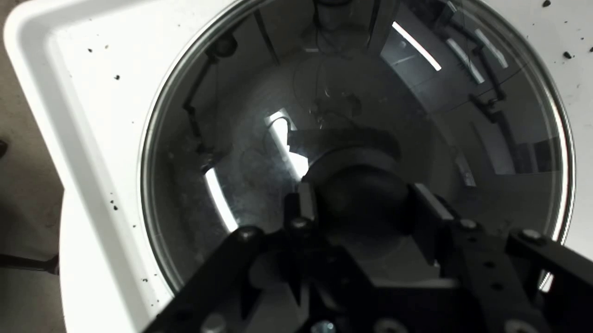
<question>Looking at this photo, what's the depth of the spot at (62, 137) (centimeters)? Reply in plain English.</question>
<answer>Around 29.7 centimetres.</answer>
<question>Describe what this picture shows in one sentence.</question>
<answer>A black gripper reaches toward the dark knob of a round, reflective glass lid with a metal rim, which is over a white surface dotted with small dark specks.</answer>
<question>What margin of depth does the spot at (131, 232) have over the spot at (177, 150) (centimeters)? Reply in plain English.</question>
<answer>The spot at (131, 232) sits 10.5 centimetres further back.</answer>
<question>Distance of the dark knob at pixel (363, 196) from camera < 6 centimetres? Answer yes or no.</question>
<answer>no</answer>
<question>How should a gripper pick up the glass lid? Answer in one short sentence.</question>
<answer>Grip it firmly by the dark knob in the middle and lift it gently, keeping it level.</answer>
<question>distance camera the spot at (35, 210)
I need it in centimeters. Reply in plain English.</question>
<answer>Depth: 119.9 centimetres.</answer>
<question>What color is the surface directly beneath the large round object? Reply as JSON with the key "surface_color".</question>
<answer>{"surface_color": "white"}</answer>
